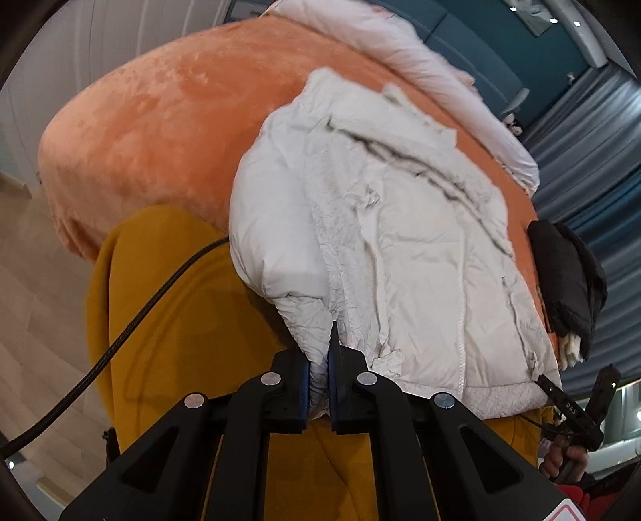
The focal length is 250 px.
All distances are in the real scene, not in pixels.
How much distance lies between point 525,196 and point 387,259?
141.1 centimetres

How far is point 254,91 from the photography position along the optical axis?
1.034 ft

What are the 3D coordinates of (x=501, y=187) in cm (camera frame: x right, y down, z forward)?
(71.3, -32.8, 75.5)

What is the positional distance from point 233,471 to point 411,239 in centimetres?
27.3

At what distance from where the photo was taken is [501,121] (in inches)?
56.66

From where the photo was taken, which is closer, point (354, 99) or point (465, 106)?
point (354, 99)

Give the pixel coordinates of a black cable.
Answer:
(120, 340)

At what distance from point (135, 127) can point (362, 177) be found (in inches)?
11.33

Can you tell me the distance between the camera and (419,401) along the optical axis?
0.236ft

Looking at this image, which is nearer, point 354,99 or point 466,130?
point 354,99

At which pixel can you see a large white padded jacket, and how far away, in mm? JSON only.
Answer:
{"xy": [400, 240], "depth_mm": 260}

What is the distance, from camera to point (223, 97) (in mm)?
277

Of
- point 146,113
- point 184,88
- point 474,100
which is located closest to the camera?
point 146,113

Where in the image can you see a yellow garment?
(180,321)

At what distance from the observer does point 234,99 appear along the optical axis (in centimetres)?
28.5

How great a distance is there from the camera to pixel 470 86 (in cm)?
110.9

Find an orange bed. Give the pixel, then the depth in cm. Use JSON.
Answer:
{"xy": [160, 121], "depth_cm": 21.4}

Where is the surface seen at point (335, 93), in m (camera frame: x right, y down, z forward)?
(0.023, -0.282, 0.326)

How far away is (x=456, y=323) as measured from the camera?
0.246 meters

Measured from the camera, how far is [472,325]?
263 millimetres

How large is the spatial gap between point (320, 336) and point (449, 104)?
1.190m
